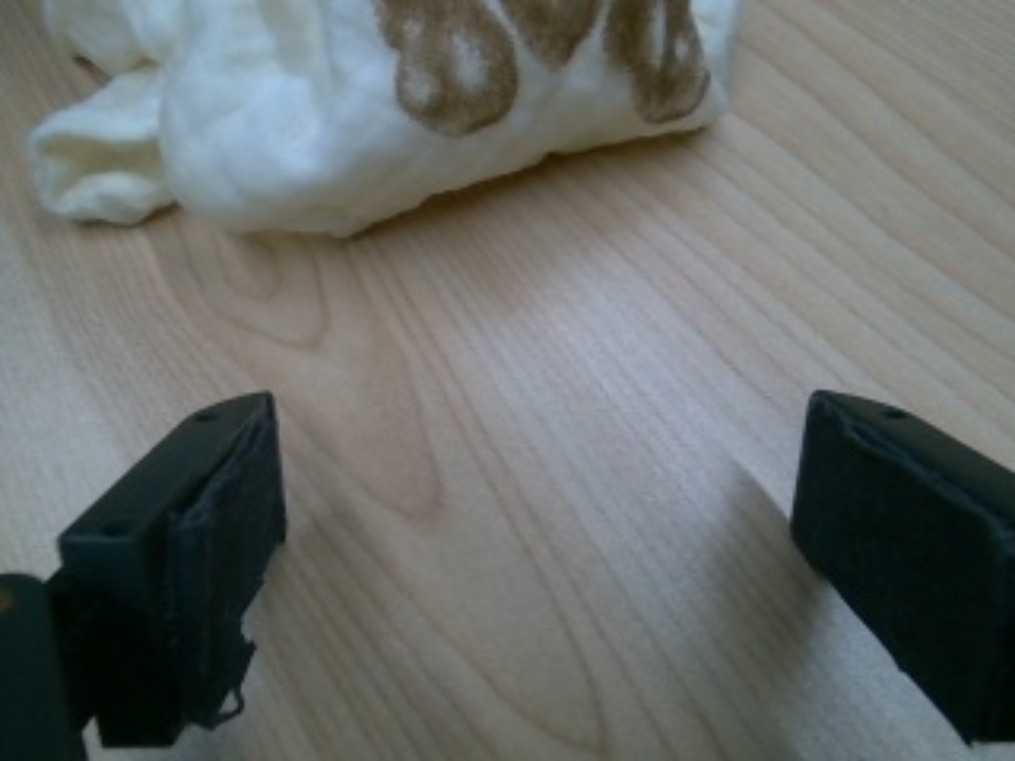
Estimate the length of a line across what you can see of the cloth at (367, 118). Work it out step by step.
True size ~ 13.0 cm
Edge pixels: (45, 118), (718, 118)
Size in pixels = 718 - 45 = 673 px
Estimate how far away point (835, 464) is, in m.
0.081
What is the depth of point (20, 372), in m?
0.116
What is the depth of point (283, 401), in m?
0.113
